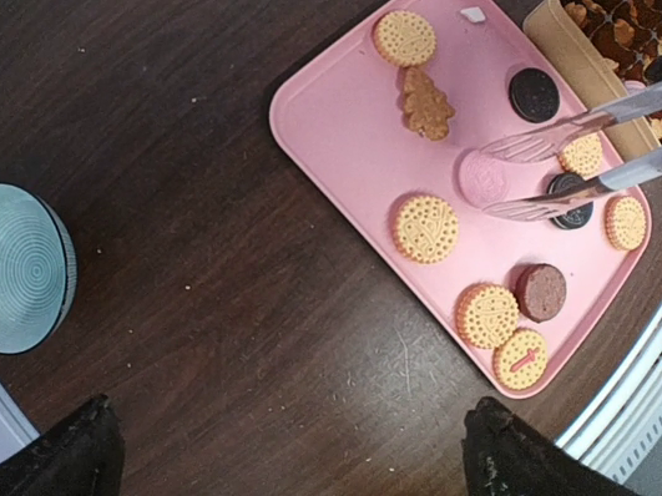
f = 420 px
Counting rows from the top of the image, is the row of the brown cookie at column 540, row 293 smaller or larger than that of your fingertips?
smaller
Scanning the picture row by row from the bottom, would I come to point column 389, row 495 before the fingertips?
yes
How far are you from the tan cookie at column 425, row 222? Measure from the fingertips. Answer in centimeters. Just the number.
21.2
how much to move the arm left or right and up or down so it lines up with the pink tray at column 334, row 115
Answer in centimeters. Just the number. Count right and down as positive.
(2.9, -2.8)
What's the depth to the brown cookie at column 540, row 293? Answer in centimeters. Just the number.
26.9
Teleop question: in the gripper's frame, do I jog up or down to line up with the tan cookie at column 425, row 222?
down
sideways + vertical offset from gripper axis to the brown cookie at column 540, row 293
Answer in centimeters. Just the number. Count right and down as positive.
(18.3, 8.0)
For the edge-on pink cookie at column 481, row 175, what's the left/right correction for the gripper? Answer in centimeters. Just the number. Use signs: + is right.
14.1
